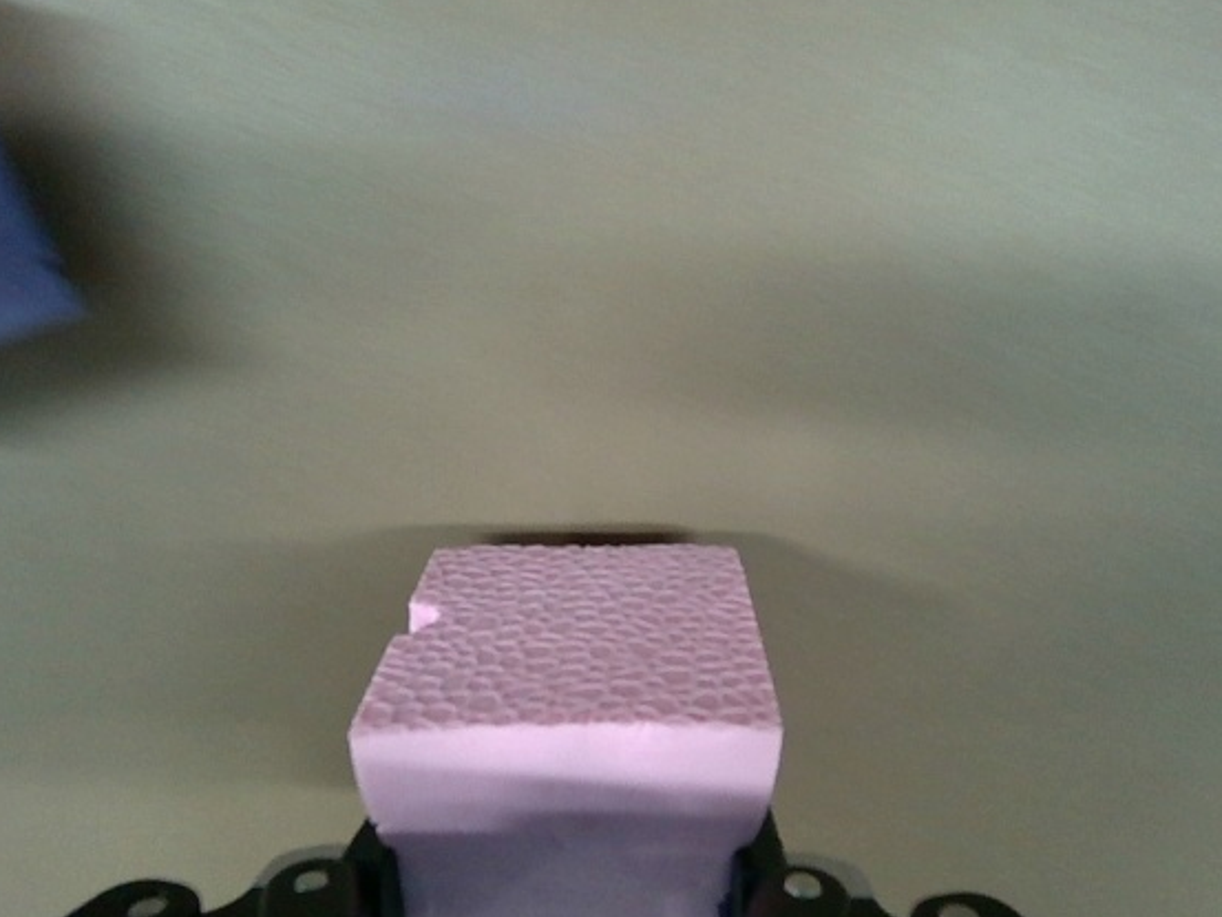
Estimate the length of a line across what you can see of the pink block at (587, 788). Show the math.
True size ≈ 5.7 cm
Edge pixels: (361, 788), (772, 788)
Apparent size = 772 - 361 = 411 px
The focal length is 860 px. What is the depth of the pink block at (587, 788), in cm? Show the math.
Depth = focal length · true size / apparent size = 860 · 5.7 / 411 = 11.9 cm
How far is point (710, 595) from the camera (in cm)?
15.2
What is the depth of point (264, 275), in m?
0.166
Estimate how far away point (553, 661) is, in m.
0.129
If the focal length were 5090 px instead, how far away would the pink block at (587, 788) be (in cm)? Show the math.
Depth = focal length · true size / apparent size = 5090 · 5.7 / 411 = 70.6 cm
